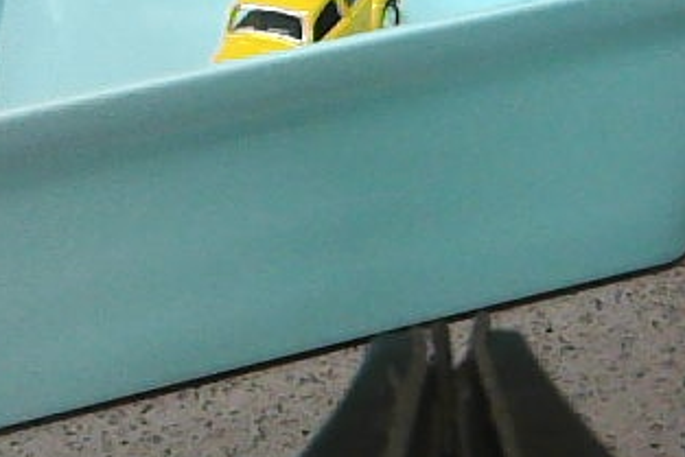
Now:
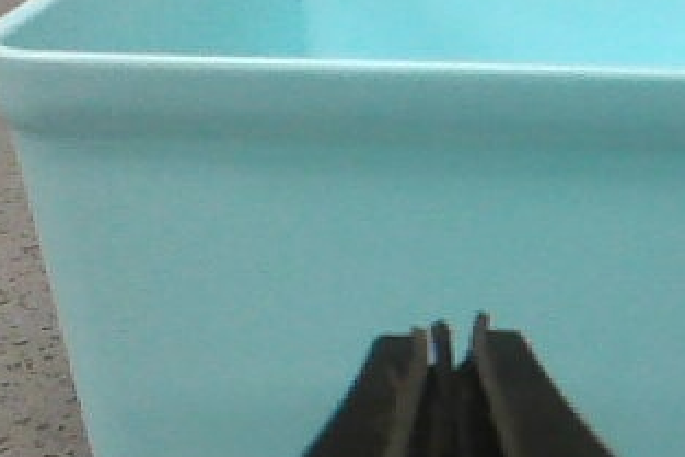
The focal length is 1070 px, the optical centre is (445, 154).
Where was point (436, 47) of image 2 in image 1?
out of view
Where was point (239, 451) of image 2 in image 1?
[31, 390]
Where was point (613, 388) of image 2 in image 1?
[306, 270]
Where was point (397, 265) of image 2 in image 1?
[106, 237]
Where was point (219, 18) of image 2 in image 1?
out of view
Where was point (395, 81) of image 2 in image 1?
[51, 116]
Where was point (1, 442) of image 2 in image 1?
out of view
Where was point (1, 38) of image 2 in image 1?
out of view
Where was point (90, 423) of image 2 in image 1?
out of view
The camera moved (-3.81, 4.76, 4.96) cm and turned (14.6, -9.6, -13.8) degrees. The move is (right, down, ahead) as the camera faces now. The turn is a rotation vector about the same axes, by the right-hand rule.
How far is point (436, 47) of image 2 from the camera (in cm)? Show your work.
In image 1: out of view, so can't triangulate
Depth: about 49.6 cm
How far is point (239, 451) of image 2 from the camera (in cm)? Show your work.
In image 1: (31, 390)
Lens distortion: small
Corrected for the turn = (31, 390) rotated by (-14.6, 9.6, 13.8) degrees = (124, 584)
Parallax in y = 584 - 451 = 133 px
Pixels from centre = 584 - 154 = 430 px
Depth = (focal length * move down - pixels from centre * move ahead) / parallax = (1070 * 4.76 - 430 * 4.96) / 133 = (5093.2 - 2132.8) / 133 = 2960.4 / 133 = 22.3 cm
